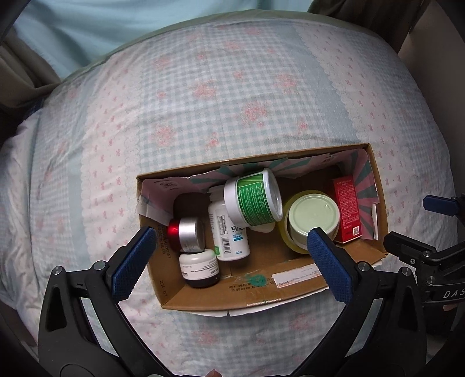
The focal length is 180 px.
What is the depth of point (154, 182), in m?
0.211
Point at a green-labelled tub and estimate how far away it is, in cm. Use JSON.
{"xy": [252, 200], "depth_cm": 19.4}
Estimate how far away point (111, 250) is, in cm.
26.9
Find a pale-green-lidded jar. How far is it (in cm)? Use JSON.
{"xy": [315, 216], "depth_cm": 20.5}
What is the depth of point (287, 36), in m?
0.344
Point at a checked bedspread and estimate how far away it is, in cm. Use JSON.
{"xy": [232, 101], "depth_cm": 31.2}
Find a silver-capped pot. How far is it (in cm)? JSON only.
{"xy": [189, 233], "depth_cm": 22.4}
